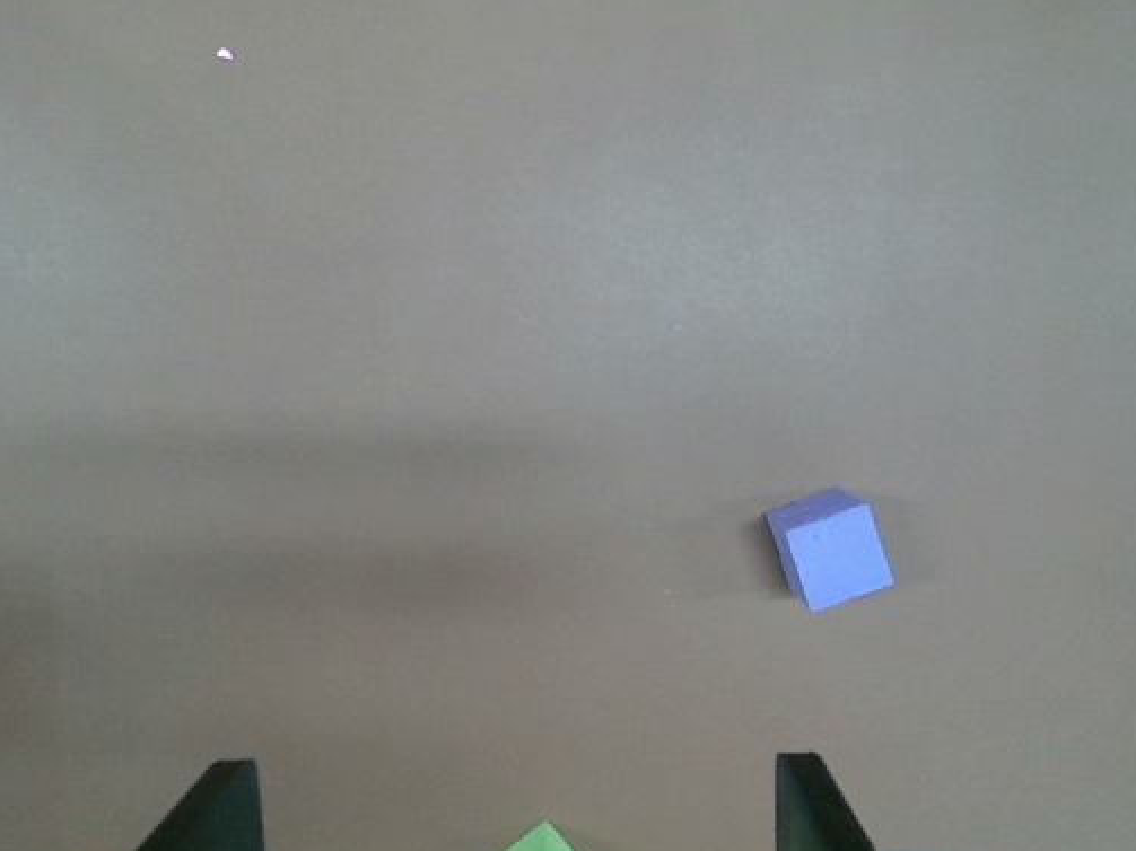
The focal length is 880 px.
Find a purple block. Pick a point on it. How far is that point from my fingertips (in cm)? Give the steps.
Where the fingertips would meet: at (521, 766), depth ≈ 16.4 cm
Purple block: at (827, 536), depth ≈ 57.4 cm
Forward = object depth - fingertip depth = 57.4 - 16.4 = 41.0 cm
Right of the fingertips ≈ 17.4 cm
Down from the fingertips ≈ -0.2 cm
Distance = √(forward² + right² + down²) = √(41.0² + 17.4² + (-0.2)²) = 44.5 cm
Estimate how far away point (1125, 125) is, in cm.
59.6
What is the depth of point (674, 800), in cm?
66.1
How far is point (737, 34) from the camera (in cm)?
58.6
